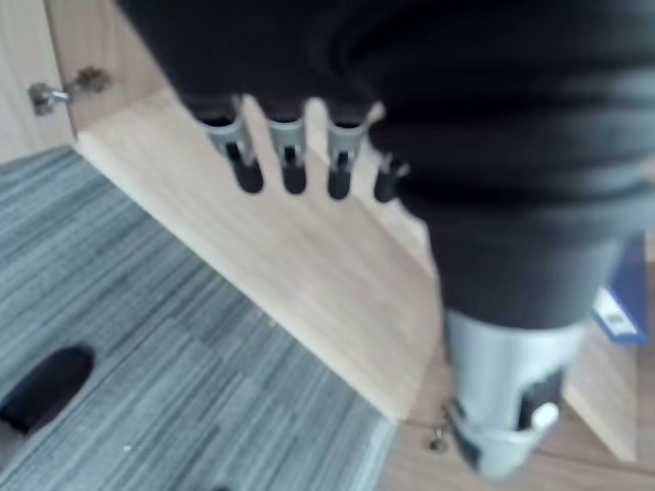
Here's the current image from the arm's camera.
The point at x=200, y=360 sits 54.0 cm from the camera.
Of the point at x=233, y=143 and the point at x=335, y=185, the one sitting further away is the point at x=335, y=185.
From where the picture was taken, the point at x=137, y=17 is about 5.3 cm away.
